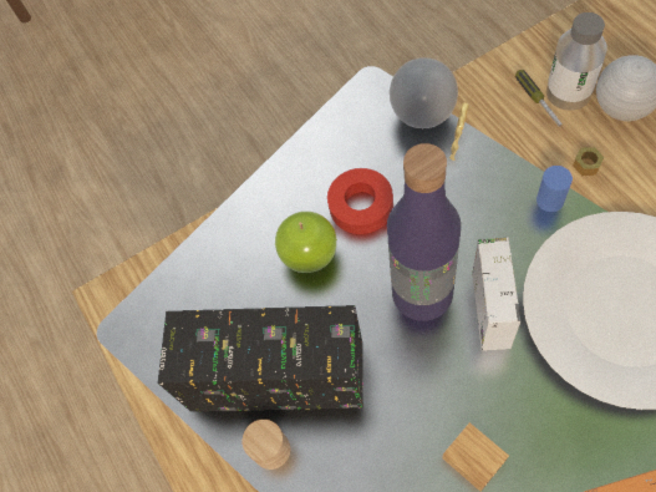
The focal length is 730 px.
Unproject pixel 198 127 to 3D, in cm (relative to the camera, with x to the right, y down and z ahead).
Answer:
(-27.7, -25.4, 158.3)

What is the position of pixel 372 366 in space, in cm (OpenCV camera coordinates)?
(4.2, 11.3, 67.8)

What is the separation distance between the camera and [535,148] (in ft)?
2.511

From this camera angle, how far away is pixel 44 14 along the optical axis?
1.783 metres

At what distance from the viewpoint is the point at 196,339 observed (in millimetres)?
606

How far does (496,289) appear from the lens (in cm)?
61.9

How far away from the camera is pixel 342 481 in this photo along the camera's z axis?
63.5 cm

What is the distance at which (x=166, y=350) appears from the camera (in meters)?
0.605

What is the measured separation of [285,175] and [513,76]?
0.279m

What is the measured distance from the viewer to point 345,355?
1.920ft

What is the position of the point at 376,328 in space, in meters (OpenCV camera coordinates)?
(0.047, 0.079, 0.695)

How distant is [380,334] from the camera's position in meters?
0.692

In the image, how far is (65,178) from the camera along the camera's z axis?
1.561 metres
